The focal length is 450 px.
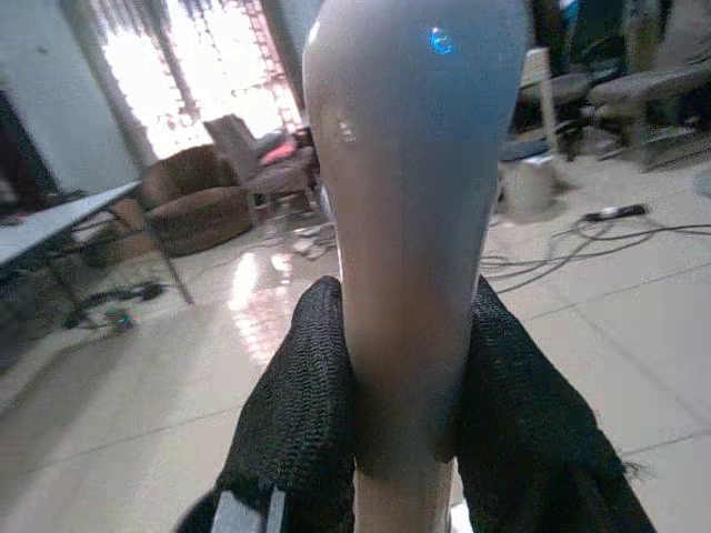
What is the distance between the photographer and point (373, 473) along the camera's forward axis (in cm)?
7.8

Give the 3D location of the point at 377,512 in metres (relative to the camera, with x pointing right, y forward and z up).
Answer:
(0.003, 0.085, -0.046)

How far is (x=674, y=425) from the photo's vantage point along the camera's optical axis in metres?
0.957

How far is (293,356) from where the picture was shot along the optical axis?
0.221 feet

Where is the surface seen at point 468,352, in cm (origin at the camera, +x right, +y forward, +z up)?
(1.7, 7.1, -1.3)

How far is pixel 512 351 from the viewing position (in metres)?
0.069

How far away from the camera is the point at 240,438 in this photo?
0.062 meters

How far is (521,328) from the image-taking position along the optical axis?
0.241 feet

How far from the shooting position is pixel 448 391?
6.8 cm

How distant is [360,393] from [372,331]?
1.2 cm

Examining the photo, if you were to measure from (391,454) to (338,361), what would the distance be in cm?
2.0

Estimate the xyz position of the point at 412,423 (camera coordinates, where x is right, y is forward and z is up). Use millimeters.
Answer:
(8, 70, -24)

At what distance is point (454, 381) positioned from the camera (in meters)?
0.068

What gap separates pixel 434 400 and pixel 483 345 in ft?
0.037

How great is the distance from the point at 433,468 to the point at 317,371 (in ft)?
0.100

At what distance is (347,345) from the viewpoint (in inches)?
2.71

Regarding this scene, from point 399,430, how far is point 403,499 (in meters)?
0.020
